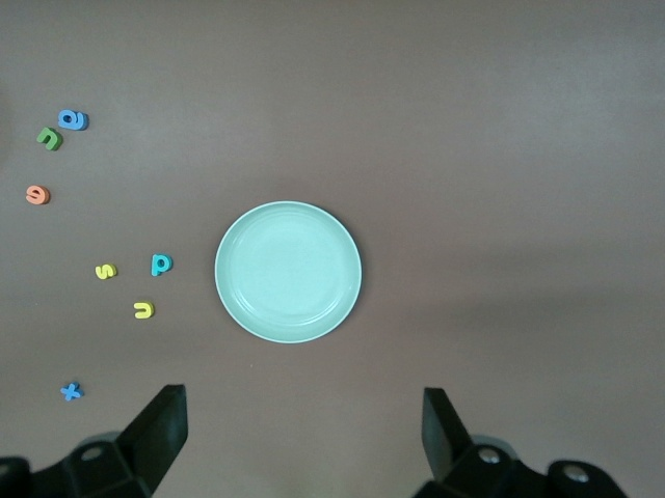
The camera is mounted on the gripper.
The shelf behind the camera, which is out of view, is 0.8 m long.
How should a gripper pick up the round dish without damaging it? Grasp it gently by the rim and keep it level while lifting.
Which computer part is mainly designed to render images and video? The graphics card (GPU)
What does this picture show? A round, light green plate lies on a plain grey-brown surface with small colourful letter-shaped pieces to its left and black gripper parts at the bottom edge.
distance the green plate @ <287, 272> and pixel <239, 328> 113 millimeters
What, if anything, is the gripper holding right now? Nothing
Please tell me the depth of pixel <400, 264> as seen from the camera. 566 millimeters
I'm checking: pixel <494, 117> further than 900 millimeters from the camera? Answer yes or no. no
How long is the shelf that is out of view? 0.8 m
